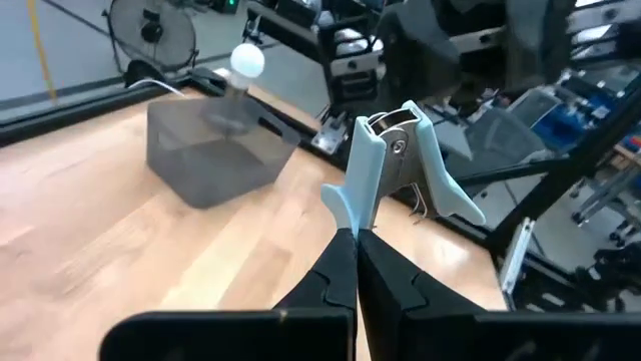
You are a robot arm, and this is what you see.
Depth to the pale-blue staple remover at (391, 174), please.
118 mm
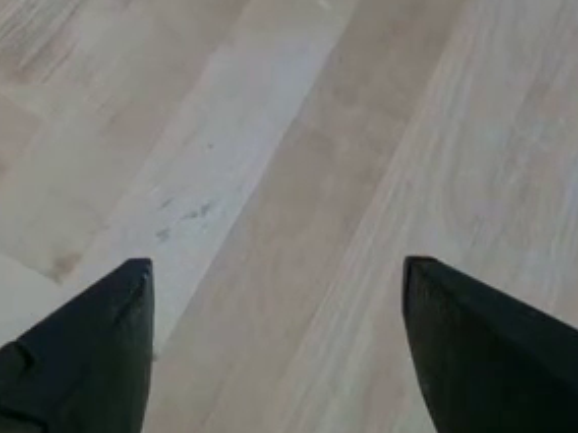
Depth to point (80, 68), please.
282 mm
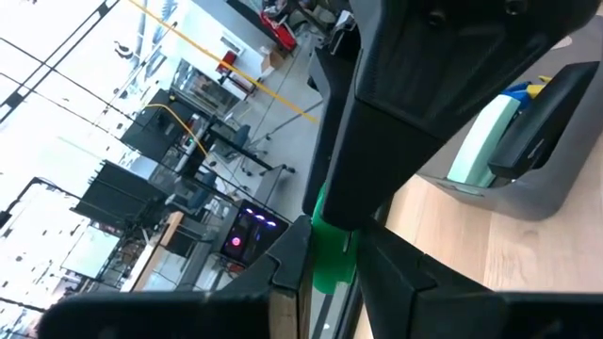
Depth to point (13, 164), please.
2699 mm
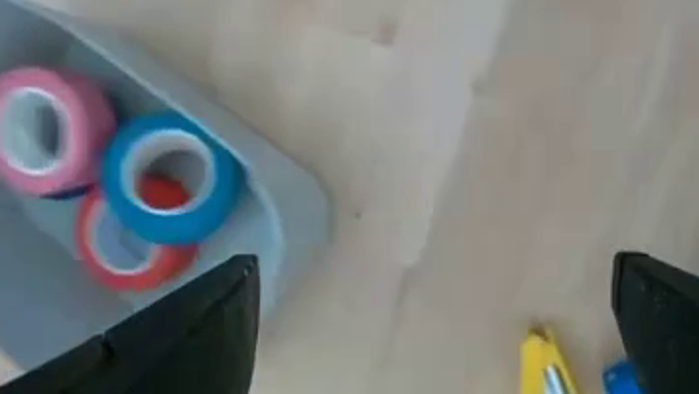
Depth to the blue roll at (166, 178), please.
336 mm
